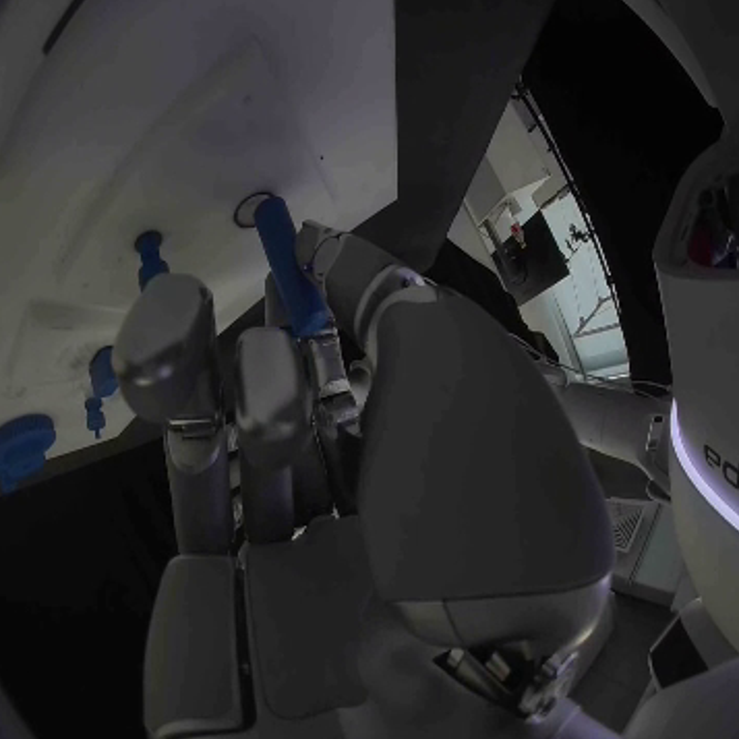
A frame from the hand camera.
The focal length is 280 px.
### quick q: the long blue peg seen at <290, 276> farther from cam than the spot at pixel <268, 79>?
Yes

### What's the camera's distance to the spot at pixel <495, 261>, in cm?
139.7

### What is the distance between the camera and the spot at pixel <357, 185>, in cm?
15.1

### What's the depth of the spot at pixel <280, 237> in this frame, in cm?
11.8

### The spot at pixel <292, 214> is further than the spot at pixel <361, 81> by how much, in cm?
5.1

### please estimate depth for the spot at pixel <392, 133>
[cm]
12.6

